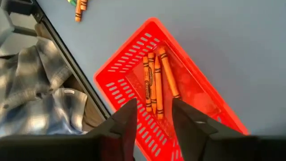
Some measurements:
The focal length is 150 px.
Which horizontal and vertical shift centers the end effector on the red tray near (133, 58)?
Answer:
left by 0.022 m, then up by 0.014 m
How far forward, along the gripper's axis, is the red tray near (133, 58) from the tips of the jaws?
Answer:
roughly 0.094 m
